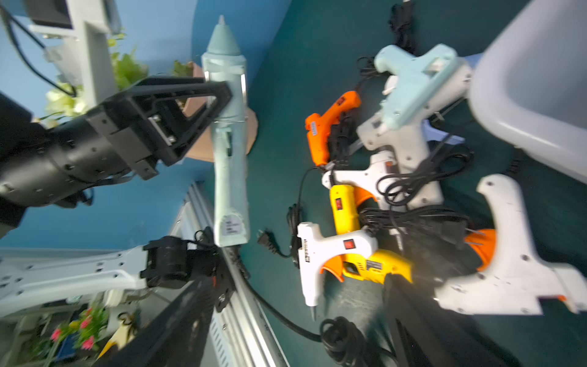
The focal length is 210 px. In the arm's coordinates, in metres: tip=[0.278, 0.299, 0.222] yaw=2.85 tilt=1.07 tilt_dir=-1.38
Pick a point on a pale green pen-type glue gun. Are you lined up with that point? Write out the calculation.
Pale green pen-type glue gun: pixel (229, 164)
Spot straight below the gripper: (413, 285)
Error right in the image ≈ -0.091 m
Error up in the image ≈ 0.096 m
Image right, in the arm's axes = (cos(yaw), sin(yaw)) = (cos(2.85), sin(2.85)) = (-0.958, 0.287)
Image up, in the arm's axes = (-sin(yaw), cos(yaw)) = (-0.287, -0.958)
Move = error right × image right + error up × image up = -0.091 × (-0.958, 0.287) + 0.096 × (-0.287, -0.958) = (0.060, -0.118) m
Target = tip + move = (0.278, 0.299) + (0.060, -0.118) = (0.338, 0.181) m
Length of the move = √(0.060² + (-0.118)²) = 0.132 m
Lined up (within 0.02 m)? 0.132 ≥ 0.02, so no
